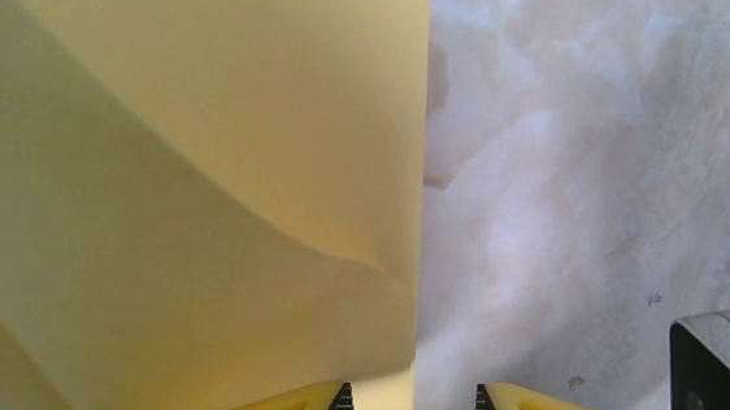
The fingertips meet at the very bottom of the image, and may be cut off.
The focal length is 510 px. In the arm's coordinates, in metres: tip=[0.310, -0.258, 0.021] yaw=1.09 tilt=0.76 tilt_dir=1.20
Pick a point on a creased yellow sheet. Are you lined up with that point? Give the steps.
Creased yellow sheet: pixel (214, 72)
Where the gripper would land if it went straight down: (380, 382)
Error right in the image: about -0.026 m
Error up in the image: about 0.060 m
Image right, in the arm's axes = (cos(yaw), sin(yaw)) = (cos(1.09), sin(1.09)) = (0.462, 0.887)
Image up, in the arm's axes = (-sin(yaw), cos(yaw)) = (-0.887, 0.462)
Move = error right * image right + error up * image up = -0.026 * (0.462, 0.887) + 0.060 * (-0.887, 0.462) = (-0.065, 0.005) m
Target = tip + move = (0.310, -0.258) + (-0.065, 0.005) = (0.245, -0.253) m
Distance to move = sqrt((-0.065)^2 + 0.005^2) = 0.065 m
Lined up (within 0.02 m)? 0.065 >= 0.02, so no
